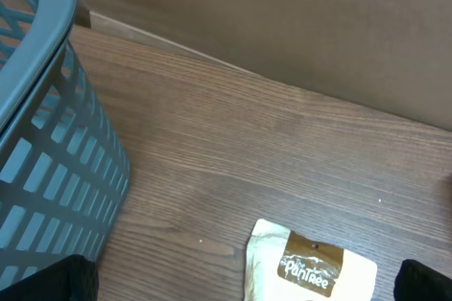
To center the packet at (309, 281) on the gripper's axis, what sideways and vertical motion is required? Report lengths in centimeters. Right 7.7 centimeters, down 20.8 centimeters
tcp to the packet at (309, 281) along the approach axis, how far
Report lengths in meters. 0.193 meters
